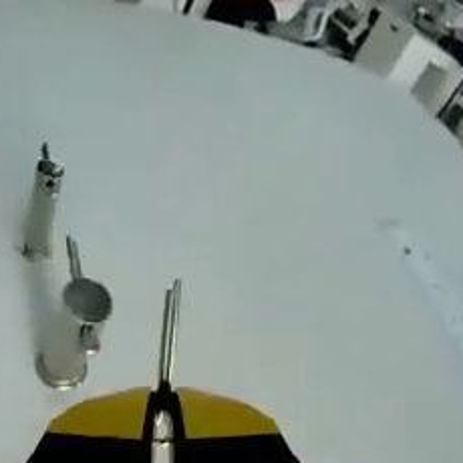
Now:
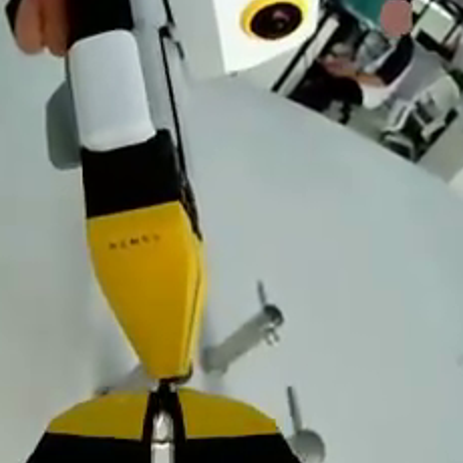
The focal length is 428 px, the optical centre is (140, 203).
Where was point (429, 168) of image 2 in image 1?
[362, 70]
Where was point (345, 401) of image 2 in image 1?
[216, 277]
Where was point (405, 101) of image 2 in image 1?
[320, 8]
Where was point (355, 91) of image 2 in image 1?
[267, 7]
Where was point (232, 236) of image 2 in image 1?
[65, 132]
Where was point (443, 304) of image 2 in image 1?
[356, 173]
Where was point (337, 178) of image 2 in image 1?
[208, 68]
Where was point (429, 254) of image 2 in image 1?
[334, 127]
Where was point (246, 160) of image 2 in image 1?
[92, 65]
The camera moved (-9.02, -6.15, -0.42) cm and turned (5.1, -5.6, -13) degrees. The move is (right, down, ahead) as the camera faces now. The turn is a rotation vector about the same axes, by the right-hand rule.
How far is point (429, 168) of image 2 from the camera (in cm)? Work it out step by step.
In image 1: (362, 70)
Lens distortion: too large to triangulate
Depth ≈ 290.9 cm
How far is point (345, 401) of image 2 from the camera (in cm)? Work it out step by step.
In image 1: (216, 277)
Lens distortion: too large to triangulate
Depth ≈ 26.5 cm
